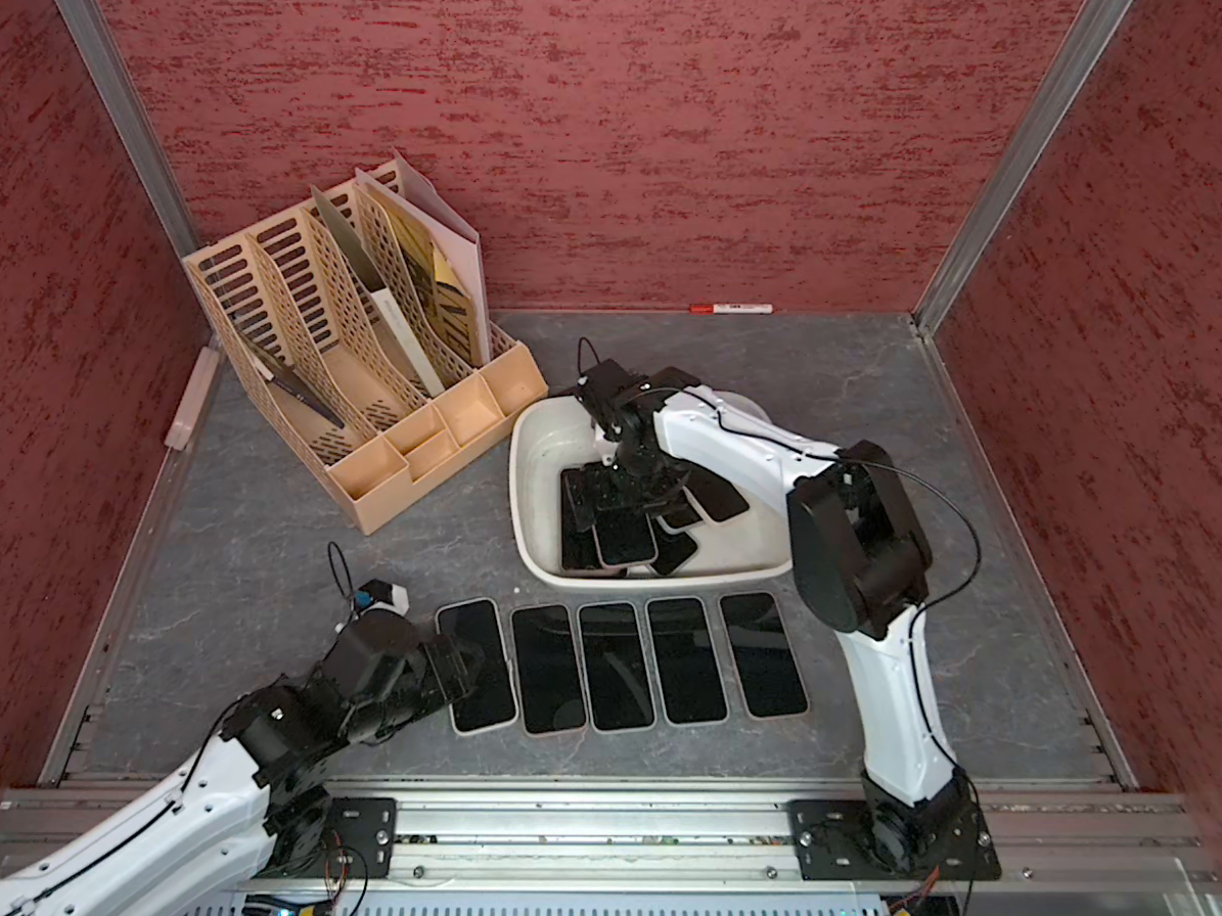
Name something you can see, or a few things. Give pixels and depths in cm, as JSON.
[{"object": "gold patterned folder", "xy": [450, 278], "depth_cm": 92.4}, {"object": "black notebook in organizer", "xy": [285, 375], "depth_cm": 112.5}, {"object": "beige desk file organizer", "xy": [341, 305], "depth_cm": 107.4}, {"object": "aluminium base rail", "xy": [459, 868], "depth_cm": 74.8}]
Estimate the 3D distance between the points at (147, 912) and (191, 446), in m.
0.657
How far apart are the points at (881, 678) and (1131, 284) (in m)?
0.591
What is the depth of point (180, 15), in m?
0.894
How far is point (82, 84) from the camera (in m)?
0.905
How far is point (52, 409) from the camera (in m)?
0.847
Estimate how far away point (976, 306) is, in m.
1.152
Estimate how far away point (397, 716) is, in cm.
71.1
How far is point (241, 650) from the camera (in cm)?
88.1
